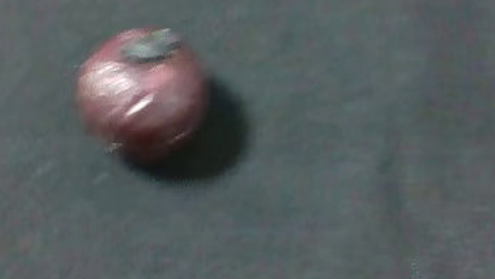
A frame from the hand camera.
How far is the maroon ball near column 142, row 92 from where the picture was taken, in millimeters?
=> 367 mm
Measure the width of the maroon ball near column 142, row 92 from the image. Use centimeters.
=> 5.6 cm
